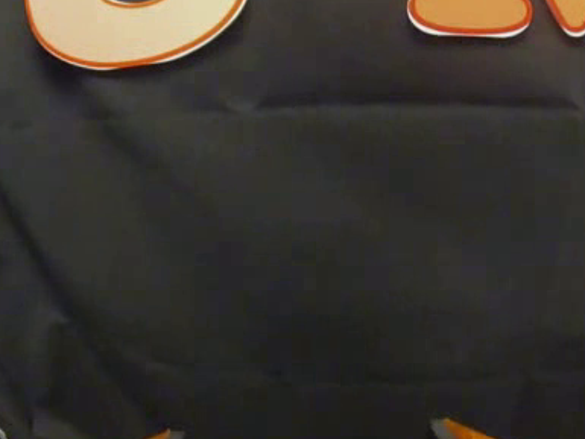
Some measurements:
Input: What's nearer the camera in this picture, the surface at [110, 254] or the surface at [567, 40]?
Output: surface at [567, 40]
Input: Figure out whether the surface at [562, 151] or the surface at [201, 435] is nearer the camera.
Output: surface at [562, 151]
Input: What's the depth to the surface at [354, 142] in centimetres? Just the number.
Output: 52.2
Input: What's the depth to the surface at [559, 44] in centimetres? Just the number.
Output: 43.9
Input: How far from the camera would you say the surface at [196, 52] is in centimetres? Just the number.
Output: 50.2
